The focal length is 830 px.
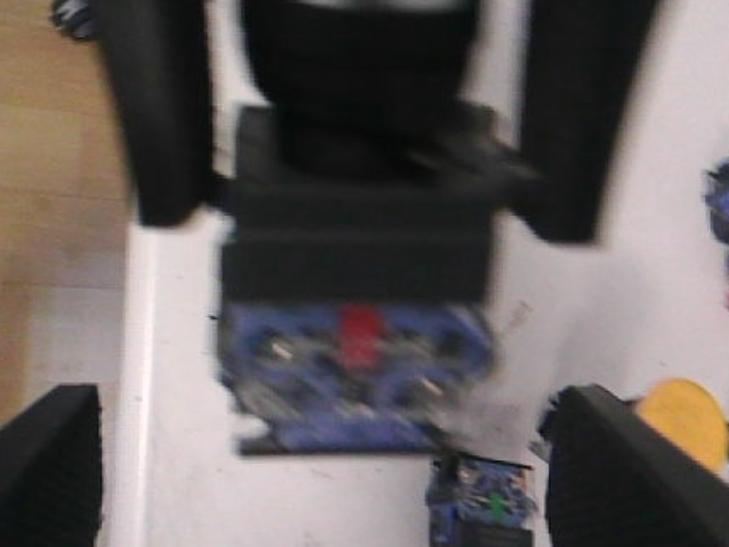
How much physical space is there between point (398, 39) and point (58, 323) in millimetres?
1000

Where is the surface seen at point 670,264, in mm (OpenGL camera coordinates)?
(158, 5, -438)

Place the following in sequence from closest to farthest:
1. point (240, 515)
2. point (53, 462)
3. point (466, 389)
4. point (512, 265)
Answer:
point (53, 462) → point (466, 389) → point (240, 515) → point (512, 265)

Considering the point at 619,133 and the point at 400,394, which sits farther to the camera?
the point at 400,394

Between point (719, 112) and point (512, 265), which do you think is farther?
point (719, 112)

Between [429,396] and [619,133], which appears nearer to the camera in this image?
[619,133]

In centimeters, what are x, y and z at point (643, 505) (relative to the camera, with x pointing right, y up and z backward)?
(2.9, -2.5, -9.1)

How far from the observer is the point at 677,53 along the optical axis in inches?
18.82

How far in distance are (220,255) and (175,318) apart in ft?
0.758

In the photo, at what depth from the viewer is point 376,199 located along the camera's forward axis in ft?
0.368

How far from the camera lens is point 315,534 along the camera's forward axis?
335 mm

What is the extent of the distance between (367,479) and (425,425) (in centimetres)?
22.6

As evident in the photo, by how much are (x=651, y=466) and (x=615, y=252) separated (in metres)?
0.350

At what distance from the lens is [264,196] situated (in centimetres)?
11.1

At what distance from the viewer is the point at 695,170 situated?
46.0 cm

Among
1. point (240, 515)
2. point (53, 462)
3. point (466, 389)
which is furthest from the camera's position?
point (240, 515)

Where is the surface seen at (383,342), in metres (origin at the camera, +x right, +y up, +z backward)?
(0.003, -0.010, -0.122)

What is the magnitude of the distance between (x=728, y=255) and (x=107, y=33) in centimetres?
41.5

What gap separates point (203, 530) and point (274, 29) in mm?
254

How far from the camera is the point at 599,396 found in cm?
11.3

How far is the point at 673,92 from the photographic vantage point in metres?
0.470

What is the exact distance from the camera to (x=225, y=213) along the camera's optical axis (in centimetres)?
11.9

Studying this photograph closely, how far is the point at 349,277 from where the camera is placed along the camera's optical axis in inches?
4.60
